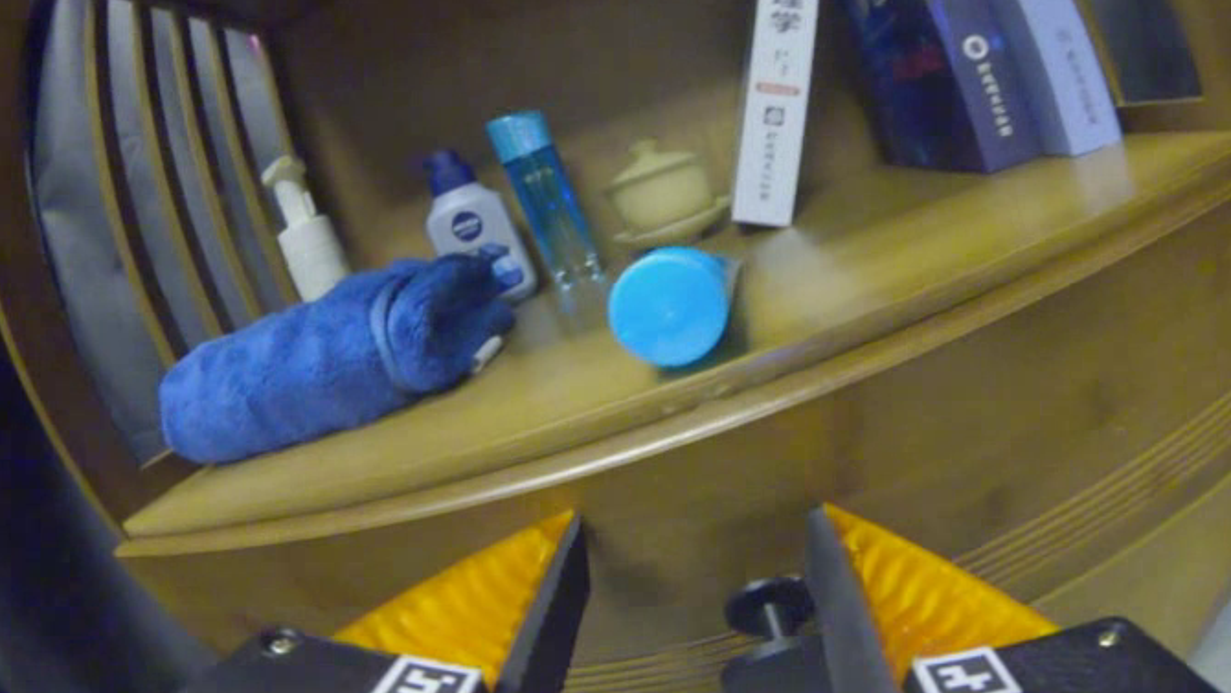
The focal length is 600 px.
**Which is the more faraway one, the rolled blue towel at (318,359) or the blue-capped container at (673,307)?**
The rolled blue towel, by depth.

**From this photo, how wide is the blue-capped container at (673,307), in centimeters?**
I'd put it at 3.0 centimeters.

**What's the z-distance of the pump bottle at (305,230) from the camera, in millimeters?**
371 millimeters from the camera.

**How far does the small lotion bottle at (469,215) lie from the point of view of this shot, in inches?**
It's roughly 16.0 inches from the lens.

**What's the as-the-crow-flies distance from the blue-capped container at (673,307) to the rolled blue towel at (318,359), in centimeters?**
Roughly 15.2 centimeters in a straight line.

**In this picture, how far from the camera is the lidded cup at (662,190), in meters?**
Somewhere near 0.376 meters.

